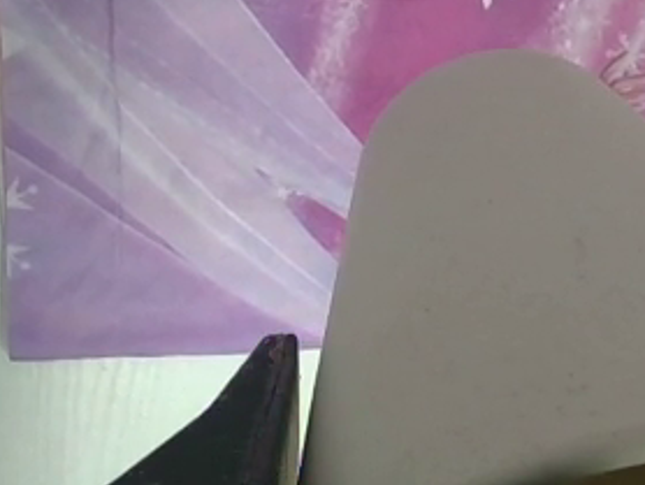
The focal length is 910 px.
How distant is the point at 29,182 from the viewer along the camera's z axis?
0.371 meters

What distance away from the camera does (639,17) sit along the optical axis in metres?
0.398

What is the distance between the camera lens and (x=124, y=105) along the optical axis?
0.369 meters

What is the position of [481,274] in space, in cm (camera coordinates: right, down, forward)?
(2.0, 0.4, 11.1)

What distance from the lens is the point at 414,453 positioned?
0.086 m

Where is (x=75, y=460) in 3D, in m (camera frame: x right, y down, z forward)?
(-0.112, 0.098, 0.410)

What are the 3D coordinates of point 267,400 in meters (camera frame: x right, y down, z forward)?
(-0.007, 0.019, 0.110)

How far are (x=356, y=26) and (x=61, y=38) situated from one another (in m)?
0.119

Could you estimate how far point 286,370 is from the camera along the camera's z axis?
0.405 ft

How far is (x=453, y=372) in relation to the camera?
9.5cm

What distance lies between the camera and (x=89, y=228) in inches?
14.97

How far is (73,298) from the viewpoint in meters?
0.387

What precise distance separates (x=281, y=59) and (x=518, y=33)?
0.339 feet

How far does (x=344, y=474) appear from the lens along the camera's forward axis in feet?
0.307

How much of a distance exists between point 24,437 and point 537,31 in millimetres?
287
